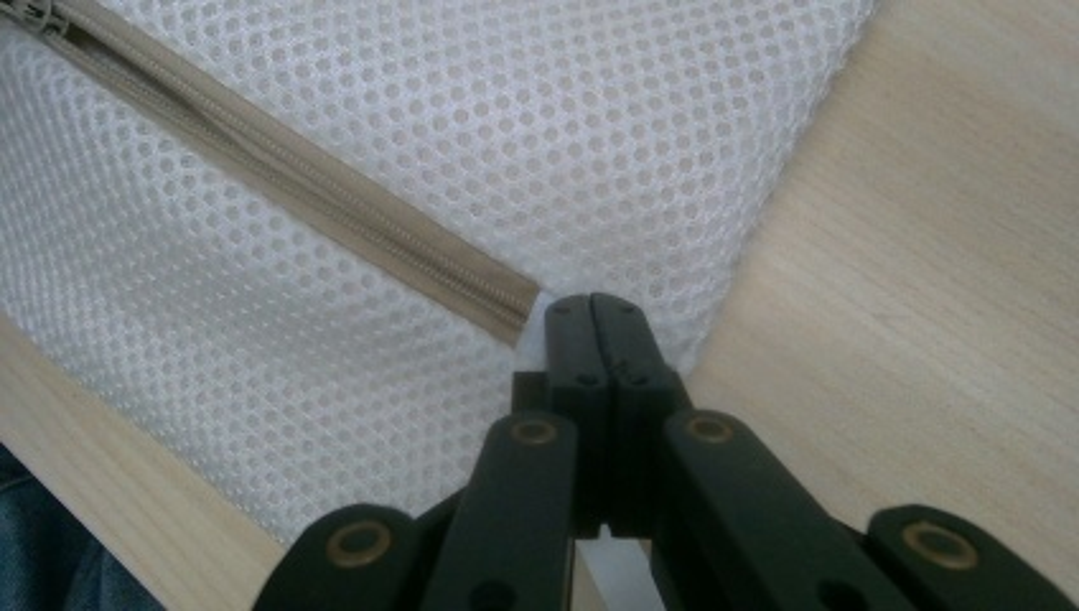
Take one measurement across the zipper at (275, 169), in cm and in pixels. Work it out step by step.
Physical size ≈ 1.4 cm
Endpoints: (261, 192), (299, 132)
Size in the image = √((299 − 261)² + (192 − 132)²) = 71 px
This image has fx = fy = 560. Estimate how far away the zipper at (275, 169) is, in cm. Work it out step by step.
Distance = focal length × physical size / size in the image = 560 × 1.4 / 71 = 11.0 cm
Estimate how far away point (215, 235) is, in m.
0.102
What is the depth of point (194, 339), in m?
0.106
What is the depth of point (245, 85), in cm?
11.4
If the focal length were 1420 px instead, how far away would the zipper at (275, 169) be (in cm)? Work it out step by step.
Distance = focal length × physical size / size in the image = 1420 × 1.4 / 71 = 28.0 cm
